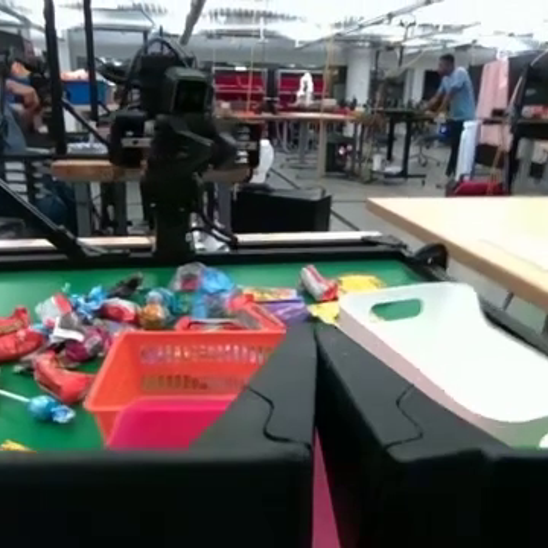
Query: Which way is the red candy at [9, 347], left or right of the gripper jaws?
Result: left
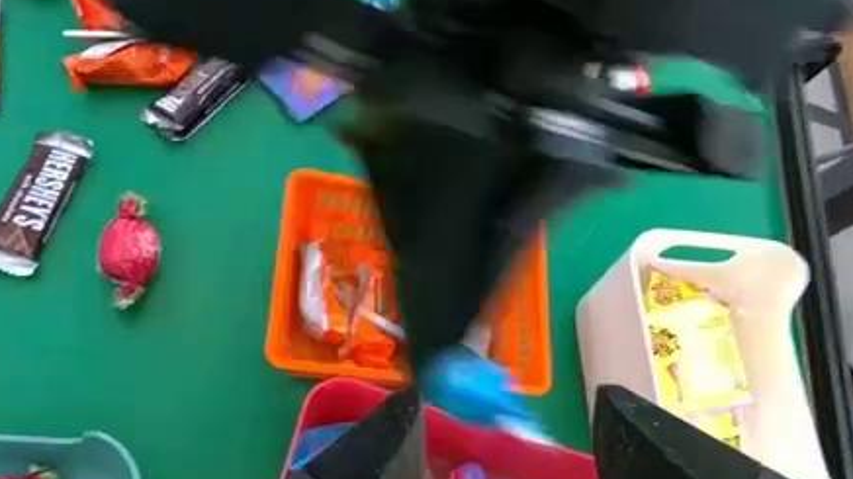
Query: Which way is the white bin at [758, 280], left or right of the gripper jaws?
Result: right
